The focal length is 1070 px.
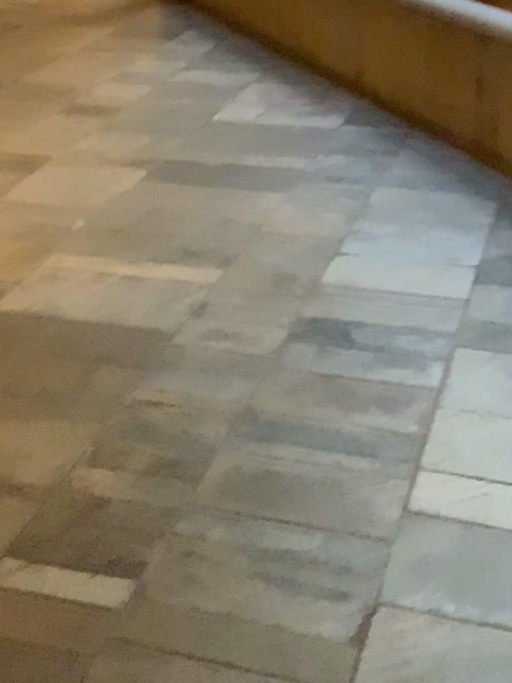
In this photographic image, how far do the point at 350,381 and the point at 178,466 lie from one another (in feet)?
1.72

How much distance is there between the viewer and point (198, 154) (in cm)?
420

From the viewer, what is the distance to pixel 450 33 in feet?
13.8

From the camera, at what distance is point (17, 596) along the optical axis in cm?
211

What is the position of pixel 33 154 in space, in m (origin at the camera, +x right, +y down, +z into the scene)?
(-0.90, -0.76, 4.28)

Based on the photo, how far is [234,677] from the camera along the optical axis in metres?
1.92

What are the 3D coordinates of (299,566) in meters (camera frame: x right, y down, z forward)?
(0.09, 0.44, 2.15)

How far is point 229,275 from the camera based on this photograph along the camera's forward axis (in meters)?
3.26

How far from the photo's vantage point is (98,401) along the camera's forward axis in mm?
2686

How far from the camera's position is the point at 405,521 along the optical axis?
225cm

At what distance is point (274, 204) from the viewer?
147 inches

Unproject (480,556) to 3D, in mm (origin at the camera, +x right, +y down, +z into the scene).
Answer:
(440, 418, 2146)

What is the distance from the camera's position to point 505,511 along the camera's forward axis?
7.41ft
